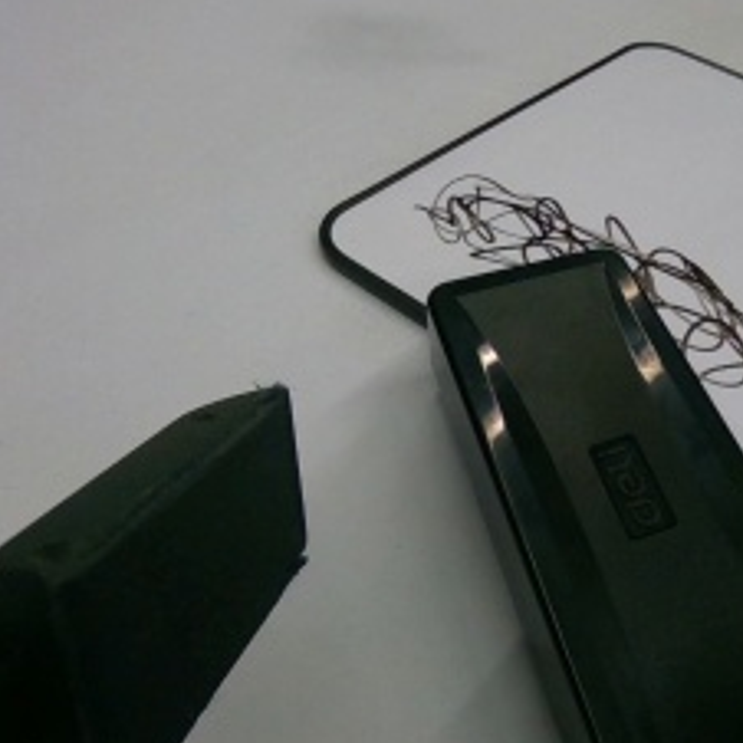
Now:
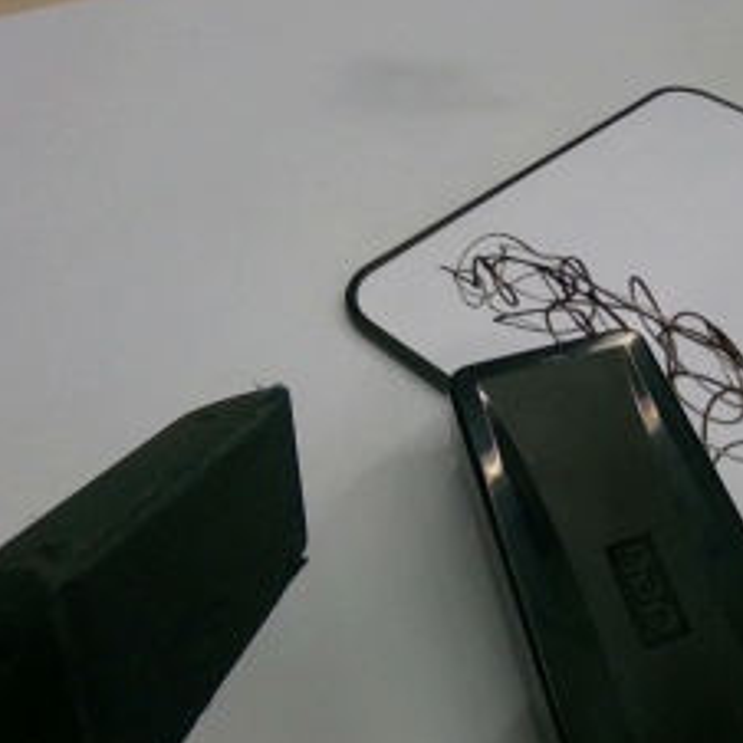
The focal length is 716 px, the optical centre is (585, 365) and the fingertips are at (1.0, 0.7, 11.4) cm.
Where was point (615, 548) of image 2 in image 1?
[599, 448]
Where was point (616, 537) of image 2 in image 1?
[599, 438]
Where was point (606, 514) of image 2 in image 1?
[590, 418]
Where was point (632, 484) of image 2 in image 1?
[616, 390]
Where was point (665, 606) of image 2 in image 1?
[650, 502]
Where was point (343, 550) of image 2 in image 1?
[328, 475]
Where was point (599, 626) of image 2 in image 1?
[586, 521]
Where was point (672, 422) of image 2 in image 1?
[653, 334]
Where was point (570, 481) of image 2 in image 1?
[552, 387]
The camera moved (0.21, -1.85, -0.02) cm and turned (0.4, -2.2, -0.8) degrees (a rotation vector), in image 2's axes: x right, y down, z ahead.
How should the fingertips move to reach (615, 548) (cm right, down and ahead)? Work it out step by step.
Match in image 1: (599, 448)
Lens distortion: small
Corrected for the turn = (599, 448) rotated by (-0.4, 2.2, 0.8) degrees = (625, 454)
Shift in y = 454 - 548 = -94 px
Pixels from centre = 454 - 365 = 89 px
Depth = (focal length * move down - pixels from centre * move ahead) / shift = (716 * (-1.85) - 89 * (-0.02)) / (-94) = (-1324.6 - (-1.78)) / (-94) = -1322.82 / (-94) = 14.1 cm
Right of the camera = (x - centre x) * depth / focal length = (615 - 585) * 14.1 / 716 = 0.6 cm
Down from the camera = (y - centre y) * depth / focal length = (548 - 365) * 14.1 / 716 = 3.6 cm
From the fingertips = (right, down, depth) - fingertips = (0.6, 3.6, 14.1) - (1.0, 0.7, 11.4) = (-0.4, 2.9, 2.7) cm
Between the fingers? no
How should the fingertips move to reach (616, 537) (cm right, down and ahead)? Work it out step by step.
Match in image 1: (599, 438)
Lens distortion: small
Corrected for the turn = (599, 438) rotated by (-0.4, 2.2, 0.8) degrees = (625, 444)
Shift in y = 444 - 537 = -93 px
Pixels from centre = 444 - 365 = 79 px
Depth = (focal length * move down - pixels from centre * move ahead) / shift = (716 * (-1.85) - 79 * (-0.02)) / (-93) = (-1324.6 - (-1.58)) / (-93) = -1323.02 / (-93) = 14.2 cm
Right of the camera = (x - centre x) * depth / focal length = (616 - 585) * 14.2 / 716 = 0.6 cm
Down from the camera = (y - centre y) * depth / focal length = (537 - 365) * 14.2 / 716 = 3.4 cm
From the fingertips = (right, down, depth) - fingertips = (0.6, 3.4, 14.2) - (1.0, 0.7, 11.4) = (-0.4, 2.7, 2.8) cm
Between the fingers? no
